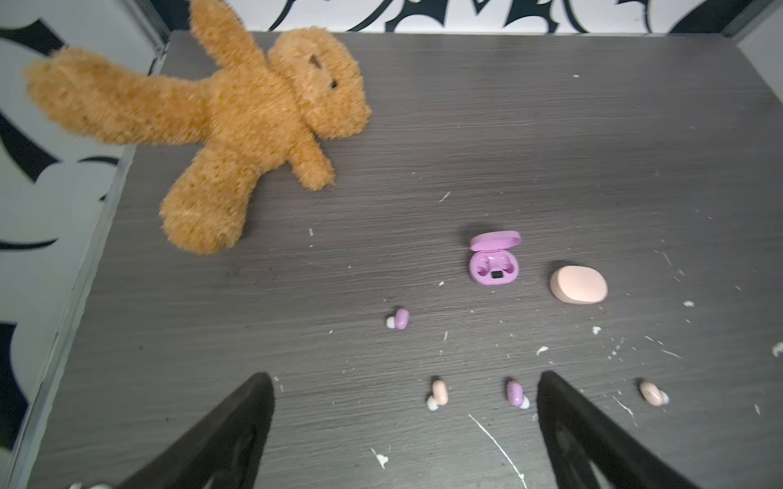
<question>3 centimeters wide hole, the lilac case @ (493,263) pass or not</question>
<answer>no</answer>
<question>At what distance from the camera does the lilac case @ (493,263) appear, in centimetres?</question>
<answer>approx. 33.9 centimeters</answer>
